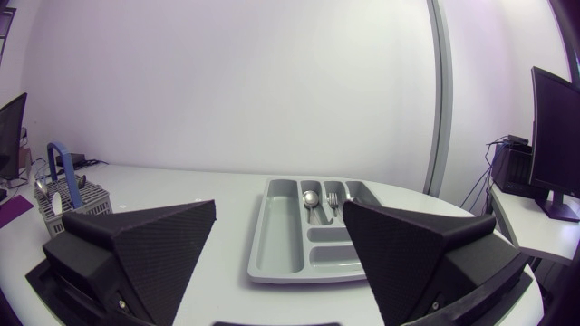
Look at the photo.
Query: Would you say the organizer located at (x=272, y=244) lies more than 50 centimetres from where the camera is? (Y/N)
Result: N.
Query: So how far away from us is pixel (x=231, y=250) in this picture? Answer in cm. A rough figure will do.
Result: Seen from the camera, pixel (x=231, y=250) lies at a depth of 35 centimetres.
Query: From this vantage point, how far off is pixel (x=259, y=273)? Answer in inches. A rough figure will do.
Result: Measured from the camera, pixel (x=259, y=273) is 10 inches away.
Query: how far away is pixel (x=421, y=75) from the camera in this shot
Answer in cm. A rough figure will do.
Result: Pixel (x=421, y=75) appears at a camera distance of 74 centimetres.
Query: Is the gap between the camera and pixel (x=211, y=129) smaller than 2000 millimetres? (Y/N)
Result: Y.
